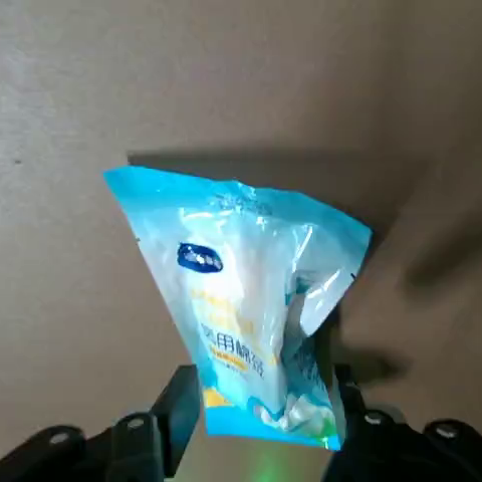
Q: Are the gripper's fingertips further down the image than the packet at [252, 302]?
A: yes
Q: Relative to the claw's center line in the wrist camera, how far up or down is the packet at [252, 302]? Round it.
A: up 3 cm
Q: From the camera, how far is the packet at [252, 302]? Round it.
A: 16 cm
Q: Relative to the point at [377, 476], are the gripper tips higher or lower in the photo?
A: higher
